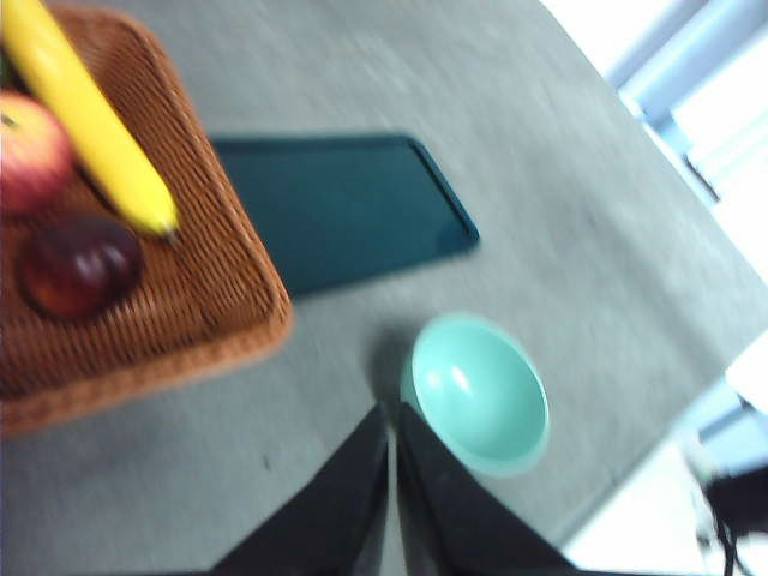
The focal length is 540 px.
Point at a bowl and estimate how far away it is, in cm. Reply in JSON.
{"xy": [471, 381], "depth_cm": 46.4}
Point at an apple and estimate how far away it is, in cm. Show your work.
Location: (36, 147)
Edges: (37, 103), (37, 210)
Apparent size = 210 − 103 = 107 px
Physical size ≈ 6.1 cm
Distance from the camera = focal length × physical size / apparent size = 540 × 6.1 / 107 = 30.8 cm
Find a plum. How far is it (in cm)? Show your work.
Location: (81, 263)
Edges: (59, 221), (100, 311)
Apparent size = √((100 − 59)² + (311 − 221)²) = 99 px
Physical size ≈ 5.3 cm
Distance from the camera = focal length × physical size / apparent size = 540 × 5.3 / 99 = 28.9 cm
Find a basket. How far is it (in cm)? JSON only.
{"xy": [209, 306], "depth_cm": 37.0}
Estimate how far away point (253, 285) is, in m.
0.350
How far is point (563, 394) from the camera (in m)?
0.524
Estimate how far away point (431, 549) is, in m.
0.078
